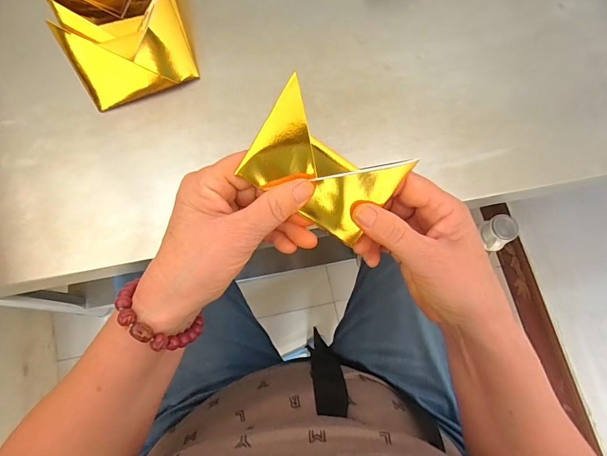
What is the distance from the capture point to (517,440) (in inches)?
10.34

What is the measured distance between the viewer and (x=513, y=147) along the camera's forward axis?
0.327 m

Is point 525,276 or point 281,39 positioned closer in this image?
point 281,39

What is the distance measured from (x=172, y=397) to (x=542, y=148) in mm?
454

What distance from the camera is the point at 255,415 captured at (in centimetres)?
33.5

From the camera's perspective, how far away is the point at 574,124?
333 millimetres

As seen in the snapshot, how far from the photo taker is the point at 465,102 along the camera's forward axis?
1.104 ft

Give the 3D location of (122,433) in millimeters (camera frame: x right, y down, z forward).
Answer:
(-134, 153, 265)

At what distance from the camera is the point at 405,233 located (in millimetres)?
231

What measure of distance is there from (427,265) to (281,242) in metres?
0.103

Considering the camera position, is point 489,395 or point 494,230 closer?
point 489,395

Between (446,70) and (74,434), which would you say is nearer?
(74,434)

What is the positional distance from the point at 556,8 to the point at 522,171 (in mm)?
198

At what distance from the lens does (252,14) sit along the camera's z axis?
14.20 inches

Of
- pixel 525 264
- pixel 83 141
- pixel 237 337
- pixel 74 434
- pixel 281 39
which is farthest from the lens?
pixel 525 264

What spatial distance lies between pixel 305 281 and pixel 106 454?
78.3 centimetres

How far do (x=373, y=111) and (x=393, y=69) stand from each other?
52 mm

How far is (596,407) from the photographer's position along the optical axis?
83.8 cm

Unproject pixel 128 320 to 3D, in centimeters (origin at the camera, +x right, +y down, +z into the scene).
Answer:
(-11.0, 5.8, 22.3)

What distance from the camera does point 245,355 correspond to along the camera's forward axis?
17.48 inches

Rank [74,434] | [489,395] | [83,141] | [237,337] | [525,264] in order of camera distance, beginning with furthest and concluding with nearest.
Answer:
[525,264] > [237,337] > [83,141] > [489,395] > [74,434]

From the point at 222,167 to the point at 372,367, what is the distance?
1.016 feet

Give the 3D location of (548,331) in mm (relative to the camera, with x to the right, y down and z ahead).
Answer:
(649, 275, 942)
